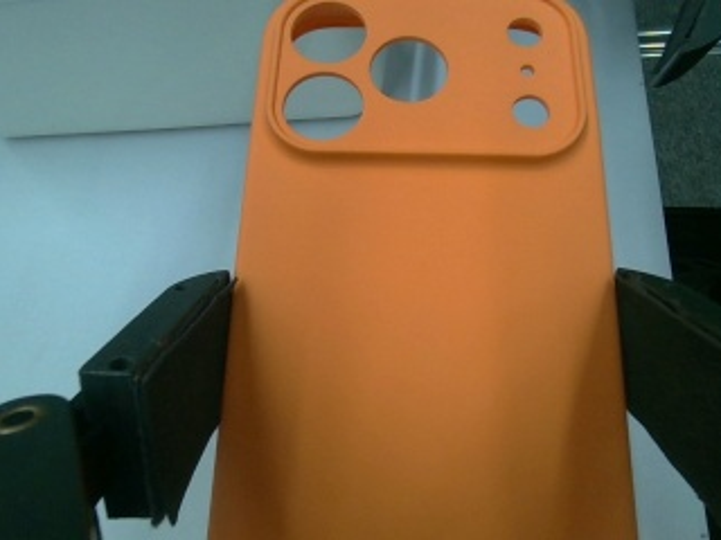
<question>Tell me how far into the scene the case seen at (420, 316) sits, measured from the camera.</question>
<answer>Around 8.5 centimeters</answer>
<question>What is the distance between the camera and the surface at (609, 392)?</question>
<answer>Around 8.1 centimeters</answer>
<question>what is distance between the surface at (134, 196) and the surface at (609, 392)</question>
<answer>Around 26.6 centimeters</answer>
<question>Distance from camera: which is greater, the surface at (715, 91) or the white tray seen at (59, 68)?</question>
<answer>The surface at (715, 91)</answer>
